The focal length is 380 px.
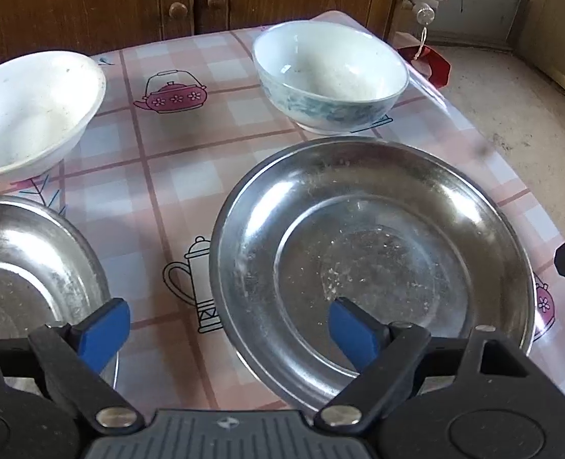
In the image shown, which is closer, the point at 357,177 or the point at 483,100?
the point at 357,177

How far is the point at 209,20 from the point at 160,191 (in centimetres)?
39.6

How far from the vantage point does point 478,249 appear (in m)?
0.25

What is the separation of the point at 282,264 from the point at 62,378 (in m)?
0.18

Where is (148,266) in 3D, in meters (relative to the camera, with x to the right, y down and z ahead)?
(-0.082, 0.023, 0.224)

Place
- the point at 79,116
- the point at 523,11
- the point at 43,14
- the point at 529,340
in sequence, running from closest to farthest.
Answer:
1. the point at 529,340
2. the point at 79,116
3. the point at 43,14
4. the point at 523,11

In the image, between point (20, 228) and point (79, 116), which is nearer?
point (20, 228)

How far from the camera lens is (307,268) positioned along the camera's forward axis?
0.779 feet

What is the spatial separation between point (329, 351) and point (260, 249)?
0.07 metres

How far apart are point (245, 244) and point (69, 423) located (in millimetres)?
177

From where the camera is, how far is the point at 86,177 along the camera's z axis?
25.8cm

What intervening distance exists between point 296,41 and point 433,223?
19.7 centimetres

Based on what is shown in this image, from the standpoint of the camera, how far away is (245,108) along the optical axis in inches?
12.83

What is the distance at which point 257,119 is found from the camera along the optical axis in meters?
0.32

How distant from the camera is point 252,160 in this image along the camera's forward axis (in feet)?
0.95

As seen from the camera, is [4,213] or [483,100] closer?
[4,213]

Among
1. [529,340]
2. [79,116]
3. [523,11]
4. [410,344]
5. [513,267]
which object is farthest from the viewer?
[523,11]

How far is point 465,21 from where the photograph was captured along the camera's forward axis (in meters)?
1.51

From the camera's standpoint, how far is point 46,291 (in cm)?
19.8

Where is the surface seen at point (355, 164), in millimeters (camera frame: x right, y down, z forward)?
(53, -46, 270)

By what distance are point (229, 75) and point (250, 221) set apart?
7.55 inches

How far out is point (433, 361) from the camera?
0.09 meters

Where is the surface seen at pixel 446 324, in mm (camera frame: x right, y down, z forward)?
(106, 60, 224)
